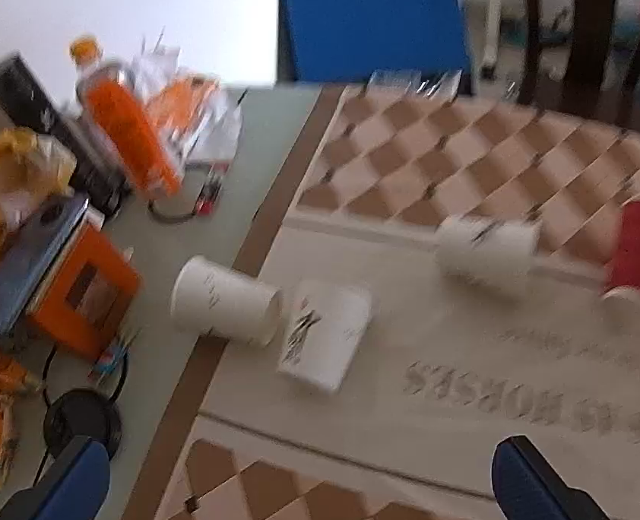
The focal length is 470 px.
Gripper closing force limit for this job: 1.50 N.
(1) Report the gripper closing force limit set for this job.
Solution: The gripper closing force limit is 1.50 N.
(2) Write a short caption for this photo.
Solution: Paper cups lying on a patterned tabletop
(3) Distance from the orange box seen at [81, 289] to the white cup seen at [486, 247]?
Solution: 15.3 inches
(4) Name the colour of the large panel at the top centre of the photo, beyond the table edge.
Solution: Blue
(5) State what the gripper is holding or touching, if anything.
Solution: Nothing
